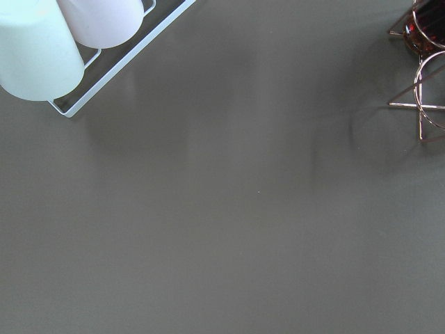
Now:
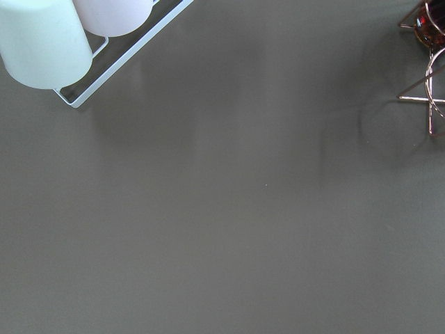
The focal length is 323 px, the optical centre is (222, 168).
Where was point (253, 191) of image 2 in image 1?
[246, 198]
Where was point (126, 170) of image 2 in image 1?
[119, 179]
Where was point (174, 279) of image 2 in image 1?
[169, 286]
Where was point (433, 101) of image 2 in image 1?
[422, 107]
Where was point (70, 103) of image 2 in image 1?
[64, 113]
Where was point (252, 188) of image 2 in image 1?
[245, 196]
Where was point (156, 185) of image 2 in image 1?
[150, 193]
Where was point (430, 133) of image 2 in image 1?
[421, 138]
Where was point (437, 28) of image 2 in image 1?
[425, 35]
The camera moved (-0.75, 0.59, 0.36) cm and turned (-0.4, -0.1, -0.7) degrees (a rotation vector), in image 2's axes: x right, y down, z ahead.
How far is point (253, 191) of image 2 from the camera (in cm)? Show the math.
In image 1: (246, 198)
Lens distortion: small
With the camera's turn undone = (246, 198) rotated by (0.4, 0.1, 0.7) degrees = (246, 196)
Shift in x = 246 - 253 = -7 px, too small to triangulate
Depth ≈ 37.1 cm
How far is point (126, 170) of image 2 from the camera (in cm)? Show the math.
In image 1: (119, 179)
Lens distortion: small
With the camera's turn undone = (119, 179) rotated by (0.4, 0.1, 0.7) degrees = (120, 175)
Shift in x = 120 - 126 = -6 px, too small to triangulate
Depth ≈ 37.3 cm
